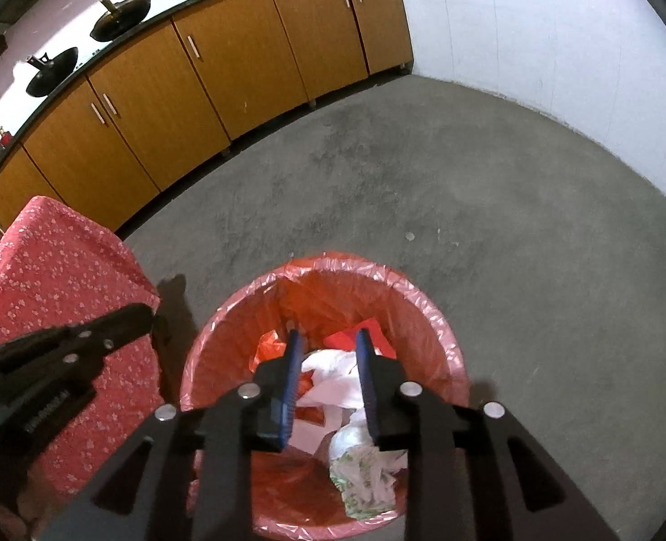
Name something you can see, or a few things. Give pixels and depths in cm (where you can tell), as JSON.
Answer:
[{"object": "red plastic bag", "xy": [315, 299], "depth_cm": 32.6}, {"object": "white wall", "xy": [556, 67]}, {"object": "grey concrete floor", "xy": [489, 202], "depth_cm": 63.9}]

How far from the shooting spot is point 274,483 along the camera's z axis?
217mm

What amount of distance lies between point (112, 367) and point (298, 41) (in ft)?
4.338

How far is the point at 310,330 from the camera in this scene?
0.368 m

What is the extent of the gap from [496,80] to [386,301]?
138.7 centimetres

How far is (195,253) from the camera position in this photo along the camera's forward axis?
0.808 meters

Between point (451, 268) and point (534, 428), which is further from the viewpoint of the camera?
point (451, 268)

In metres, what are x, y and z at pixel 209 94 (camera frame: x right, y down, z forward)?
(-0.500, -0.717, 0.878)

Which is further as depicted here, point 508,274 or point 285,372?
point 508,274

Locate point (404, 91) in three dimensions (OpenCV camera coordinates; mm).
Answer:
(374, -924, 1181)

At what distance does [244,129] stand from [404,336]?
1.155 meters

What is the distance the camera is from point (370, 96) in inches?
47.45

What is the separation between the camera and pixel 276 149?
3.526ft

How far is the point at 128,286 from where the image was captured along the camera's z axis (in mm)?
477

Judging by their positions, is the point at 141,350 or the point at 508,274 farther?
the point at 508,274

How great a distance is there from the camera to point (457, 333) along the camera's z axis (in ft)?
1.562

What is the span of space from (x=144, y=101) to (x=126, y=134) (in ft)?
0.483

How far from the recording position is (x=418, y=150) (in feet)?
2.744
